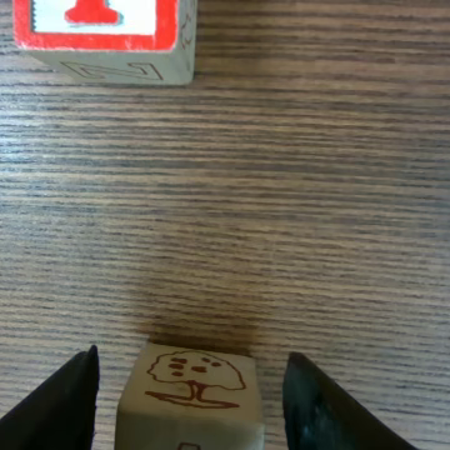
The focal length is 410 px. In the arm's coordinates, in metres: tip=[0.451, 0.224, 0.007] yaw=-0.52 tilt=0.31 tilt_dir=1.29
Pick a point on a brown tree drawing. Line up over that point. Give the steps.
Brown tree drawing: pixel (199, 369)
Going straight down, the gripper lands at: (190, 372)
Error right in the image ≈ 0.002 m
Error up in the image ≈ -0.001 m
Image right, in the arm's axes = (cos(yaw), sin(yaw)) = (cos(-0.52), sin(-0.52)) = (0.868, -0.497)
Image up, in the arm's axes = (-sin(yaw), cos(yaw)) = (0.497, 0.868)
Move = error right × image right + error up × image up = 0.002 × (0.868, -0.497) + (-0.001) × (0.497, 0.868) = (0.001, -0.002) m
Goal = tip + move = (0.451, 0.224) + (0.001, -0.002) = (0.452, 0.222) m
Distance to move = √(0.001² + (-0.002)²) = 0.002 m
Lined up to begin with (within 0.02 m)? 0.002 < 0.02, so yes
